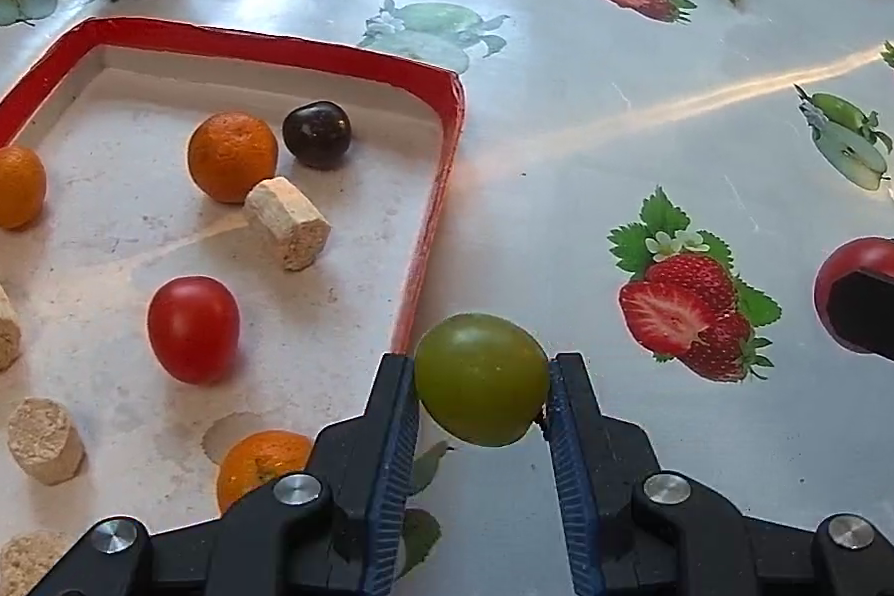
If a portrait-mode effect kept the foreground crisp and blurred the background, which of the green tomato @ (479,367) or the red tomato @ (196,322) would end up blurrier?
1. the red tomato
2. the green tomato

1.

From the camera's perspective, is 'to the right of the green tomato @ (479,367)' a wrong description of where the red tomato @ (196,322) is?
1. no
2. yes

2.

